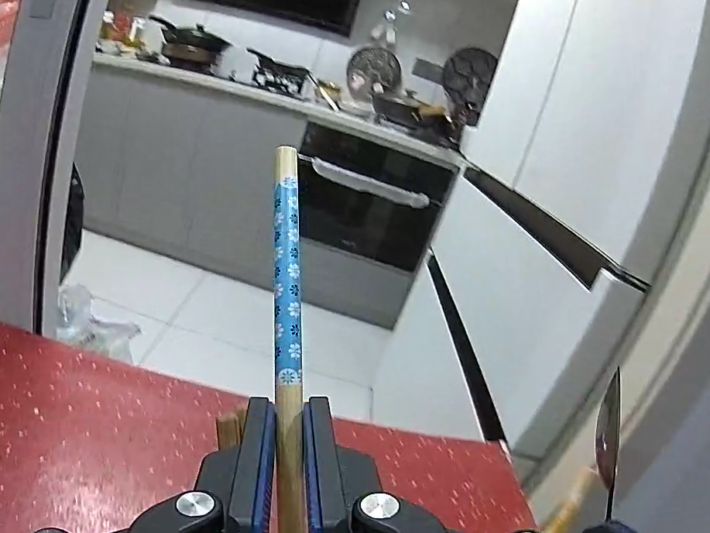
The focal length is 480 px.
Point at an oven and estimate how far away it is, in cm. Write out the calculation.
Pixel: (368, 201)
Endpoints: (349, 253), (381, 145)
Apparent size = √((381 - 349)² + (253 - 145)²) = 113 px
Physical size ≈ 44.6 cm
Distance from the camera = focal length × physical size / apparent size = 480 × 44.6 / 113 = 189.5 cm
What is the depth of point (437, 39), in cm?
196.4
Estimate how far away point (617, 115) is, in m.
0.51
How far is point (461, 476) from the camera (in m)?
0.48
